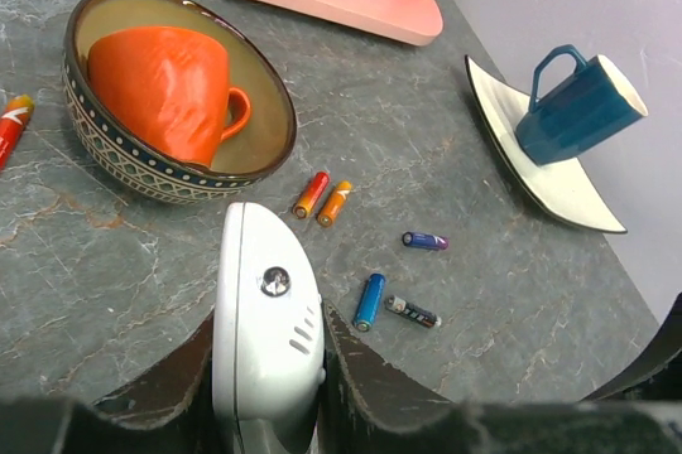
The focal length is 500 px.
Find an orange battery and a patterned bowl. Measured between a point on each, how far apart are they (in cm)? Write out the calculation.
Orange battery: at (335, 203), depth ≈ 32.5 cm
Patterned bowl: at (250, 154), depth ≈ 25.4 cm
Difference across the image ≈ 5.4 cm
Depth difference = 32.5 - 25.4 = 7.1 cm
Distance = √(difference across the image² + depth difference²) = √(5.4² + 7.1²) = 8.9 cm
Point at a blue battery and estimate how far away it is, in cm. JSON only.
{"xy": [371, 295], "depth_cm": 30.3}
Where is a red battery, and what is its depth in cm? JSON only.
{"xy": [13, 122], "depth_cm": 22.0}
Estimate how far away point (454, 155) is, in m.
0.486
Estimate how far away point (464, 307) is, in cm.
37.0
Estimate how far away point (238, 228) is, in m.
0.094
